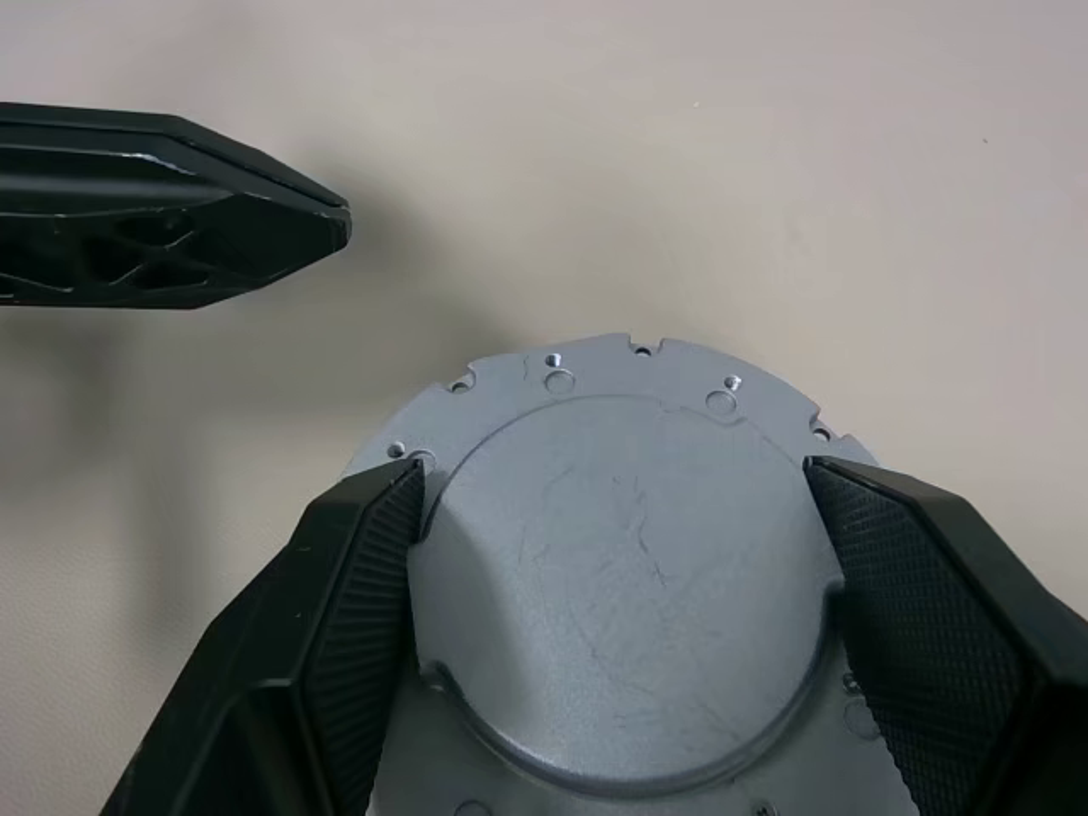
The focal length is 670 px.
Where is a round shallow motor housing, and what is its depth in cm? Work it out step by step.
Position in the image: (624, 570)
Edges: (538, 778), (637, 347)
Apparent size = √((637 - 538)² + (778 - 347)²) = 442 px
Real size ≈ 6.3 cm
Distance = focal length × real size / apparent size = 670 × 6.3 / 442 = 9.5 cm
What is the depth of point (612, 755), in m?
0.07
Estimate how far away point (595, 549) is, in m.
0.09
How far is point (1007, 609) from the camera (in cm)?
6.0
